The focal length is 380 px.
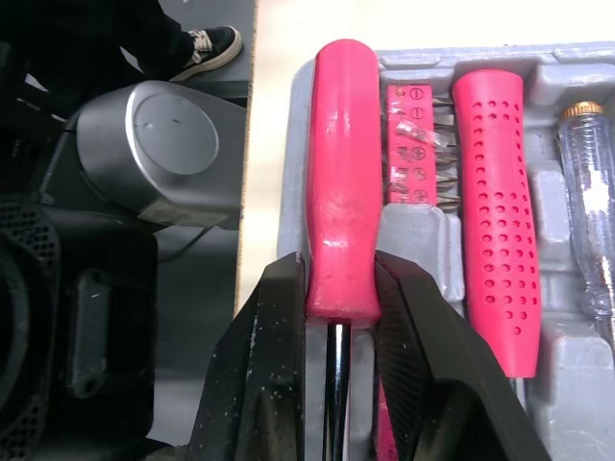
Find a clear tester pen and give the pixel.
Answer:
[591, 211]

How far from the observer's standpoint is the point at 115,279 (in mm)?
186

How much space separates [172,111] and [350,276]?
201 millimetres

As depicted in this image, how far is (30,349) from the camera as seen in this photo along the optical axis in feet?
0.49

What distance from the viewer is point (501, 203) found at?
0.386 ft

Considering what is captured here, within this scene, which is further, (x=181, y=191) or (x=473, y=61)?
(x=181, y=191)

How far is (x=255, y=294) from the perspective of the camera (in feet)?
0.25

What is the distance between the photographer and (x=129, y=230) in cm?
21.7

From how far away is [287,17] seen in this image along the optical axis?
0.17m

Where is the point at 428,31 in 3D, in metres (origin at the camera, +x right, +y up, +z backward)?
(0.051, 0.085, -0.158)

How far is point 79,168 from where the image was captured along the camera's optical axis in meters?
0.23

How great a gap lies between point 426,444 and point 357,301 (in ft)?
0.10

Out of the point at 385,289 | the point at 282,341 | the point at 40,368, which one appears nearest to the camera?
the point at 282,341

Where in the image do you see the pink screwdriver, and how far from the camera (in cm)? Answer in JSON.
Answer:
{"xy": [341, 191], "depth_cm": 9.5}

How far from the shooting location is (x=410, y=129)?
13.1 cm

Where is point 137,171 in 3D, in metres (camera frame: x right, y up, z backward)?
(-0.101, 0.037, -0.225)

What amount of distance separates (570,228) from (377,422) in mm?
87

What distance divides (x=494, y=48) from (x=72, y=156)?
22.6 centimetres

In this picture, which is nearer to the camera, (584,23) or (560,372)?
(560,372)
